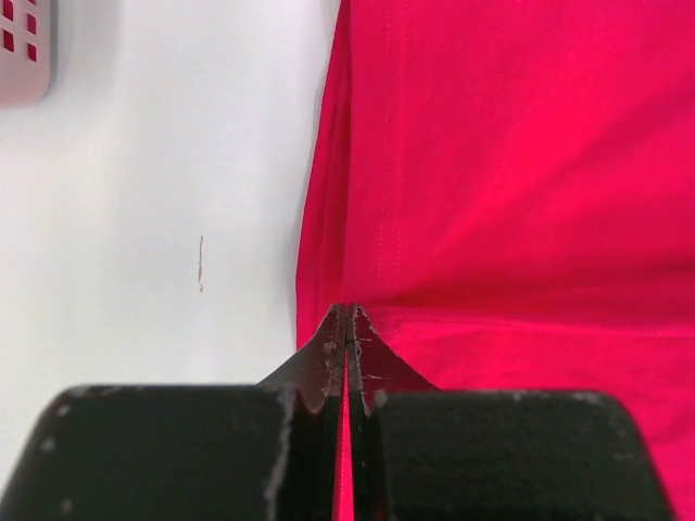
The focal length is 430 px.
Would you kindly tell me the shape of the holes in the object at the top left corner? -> Roughly square
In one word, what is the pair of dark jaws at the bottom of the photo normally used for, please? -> Gripping
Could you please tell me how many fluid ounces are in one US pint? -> 16 fluid ounces
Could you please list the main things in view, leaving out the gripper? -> Cloth, white surface, perforated plastic object
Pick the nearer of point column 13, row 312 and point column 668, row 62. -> Point column 668, row 62, it seems.
